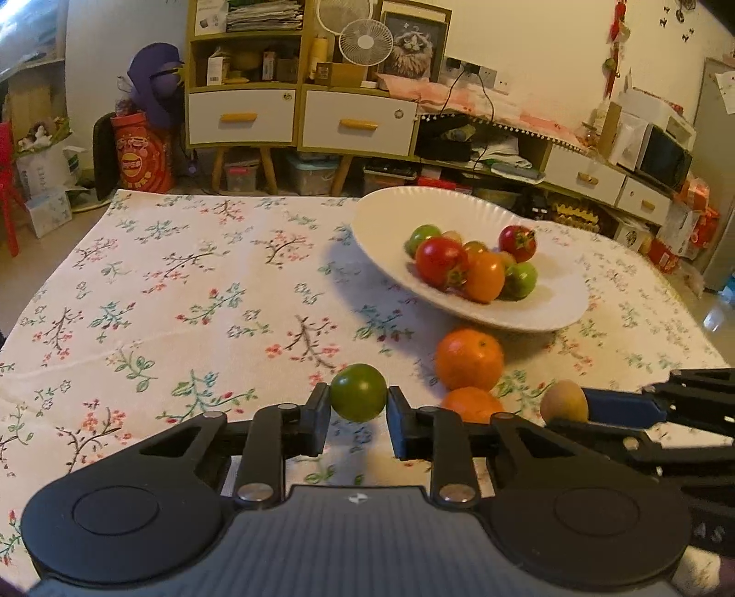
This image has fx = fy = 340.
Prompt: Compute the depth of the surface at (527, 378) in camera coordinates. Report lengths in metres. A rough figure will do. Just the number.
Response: 0.22

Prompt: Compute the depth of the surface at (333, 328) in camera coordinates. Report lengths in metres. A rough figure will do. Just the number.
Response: 0.23

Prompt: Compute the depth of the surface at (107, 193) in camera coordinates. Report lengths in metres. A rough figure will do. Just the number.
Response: 1.02

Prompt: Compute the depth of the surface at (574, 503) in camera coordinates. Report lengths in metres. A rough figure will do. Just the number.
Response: 0.05

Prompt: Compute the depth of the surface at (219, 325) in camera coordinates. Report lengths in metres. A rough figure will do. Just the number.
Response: 0.22

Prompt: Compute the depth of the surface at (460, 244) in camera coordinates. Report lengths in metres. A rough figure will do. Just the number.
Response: 0.24

